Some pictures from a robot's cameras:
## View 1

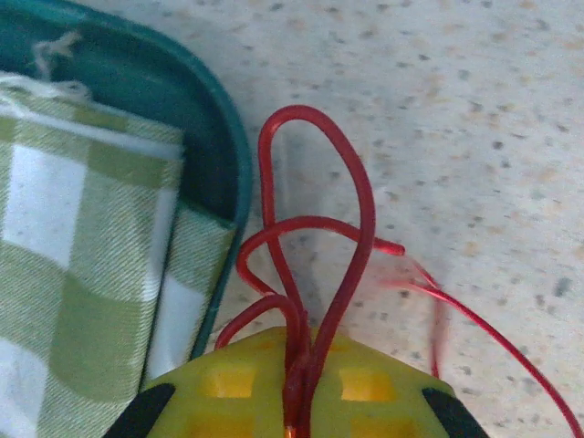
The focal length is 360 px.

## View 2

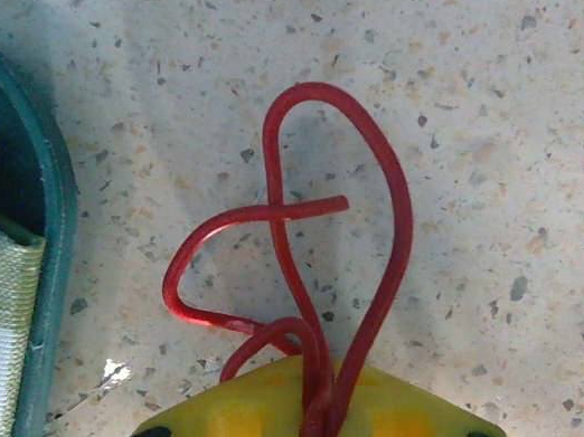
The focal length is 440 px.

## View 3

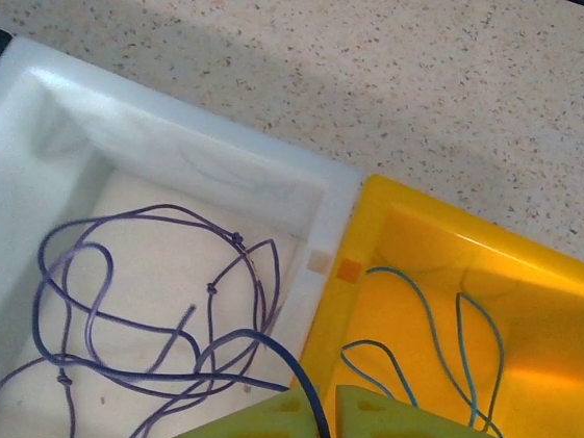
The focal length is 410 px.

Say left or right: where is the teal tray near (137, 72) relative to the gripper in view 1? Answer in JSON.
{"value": "left"}

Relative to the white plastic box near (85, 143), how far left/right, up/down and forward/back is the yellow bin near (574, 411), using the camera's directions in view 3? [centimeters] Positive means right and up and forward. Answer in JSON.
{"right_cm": 19.6, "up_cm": -10.7, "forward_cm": -0.7}

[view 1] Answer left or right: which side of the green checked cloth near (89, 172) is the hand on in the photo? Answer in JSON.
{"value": "right"}

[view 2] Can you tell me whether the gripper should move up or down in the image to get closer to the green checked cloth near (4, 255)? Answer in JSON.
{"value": "up"}

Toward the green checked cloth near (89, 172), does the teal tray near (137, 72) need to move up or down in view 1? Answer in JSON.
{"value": "down"}

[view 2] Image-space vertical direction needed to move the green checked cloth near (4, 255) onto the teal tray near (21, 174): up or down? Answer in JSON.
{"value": "up"}

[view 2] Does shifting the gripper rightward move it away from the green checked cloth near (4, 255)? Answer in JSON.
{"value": true}

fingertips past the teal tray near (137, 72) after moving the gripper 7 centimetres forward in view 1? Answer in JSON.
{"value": true}

